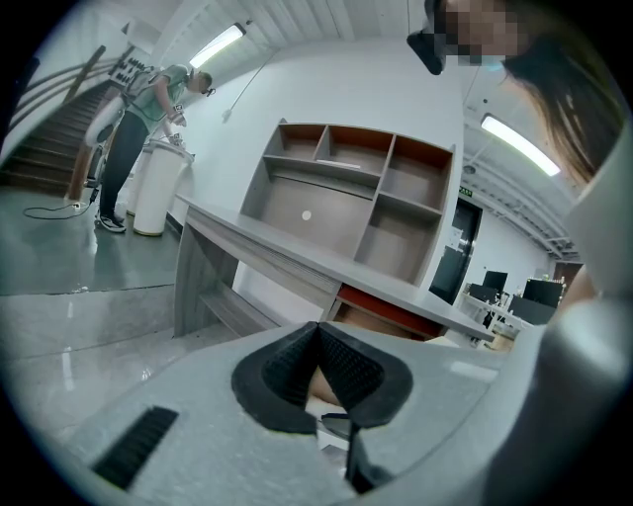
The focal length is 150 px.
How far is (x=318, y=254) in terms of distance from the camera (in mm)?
342

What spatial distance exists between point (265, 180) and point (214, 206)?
0.312 metres

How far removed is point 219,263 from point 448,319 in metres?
0.860

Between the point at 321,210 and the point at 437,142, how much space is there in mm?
697

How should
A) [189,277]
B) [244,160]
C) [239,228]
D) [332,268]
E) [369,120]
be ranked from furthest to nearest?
[244,160] → [369,120] → [189,277] → [239,228] → [332,268]

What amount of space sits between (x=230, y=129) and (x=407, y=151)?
1424 mm

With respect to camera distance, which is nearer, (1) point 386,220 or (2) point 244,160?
(1) point 386,220

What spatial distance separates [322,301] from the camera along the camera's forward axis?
275mm

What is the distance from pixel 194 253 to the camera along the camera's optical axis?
1.784 ft

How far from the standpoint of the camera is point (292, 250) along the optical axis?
10.34 inches

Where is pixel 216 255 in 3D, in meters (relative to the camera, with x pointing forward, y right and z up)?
(0.650, -0.491, -0.024)

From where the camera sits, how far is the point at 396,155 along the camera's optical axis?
586 mm

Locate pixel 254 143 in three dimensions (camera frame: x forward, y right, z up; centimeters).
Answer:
(89.7, -44.6, 77.2)

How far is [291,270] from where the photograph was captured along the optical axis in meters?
0.297

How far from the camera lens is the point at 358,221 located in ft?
2.118

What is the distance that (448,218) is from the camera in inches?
20.49

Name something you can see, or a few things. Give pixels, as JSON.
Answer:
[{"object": "long grey desk", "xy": [296, 260]}, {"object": "person", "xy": [137, 119]}]

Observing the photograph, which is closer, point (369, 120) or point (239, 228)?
point (239, 228)
